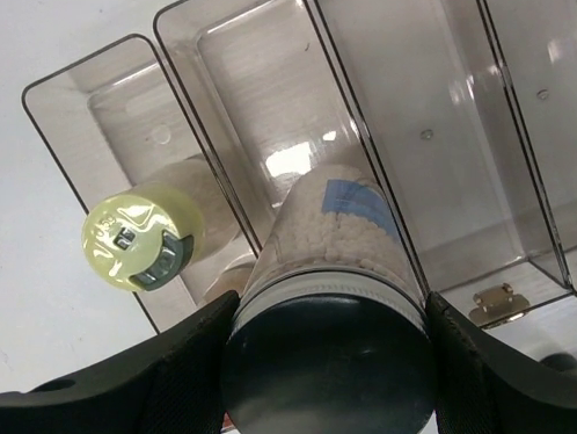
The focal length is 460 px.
the yellow-green cap width across (inches)	2.2
nearer item, the yellow-green cap vs the blue label	blue label
the blue label located at (359,203) ↔ the yellow-green cap located at (139,237) distance (inches)	4.2
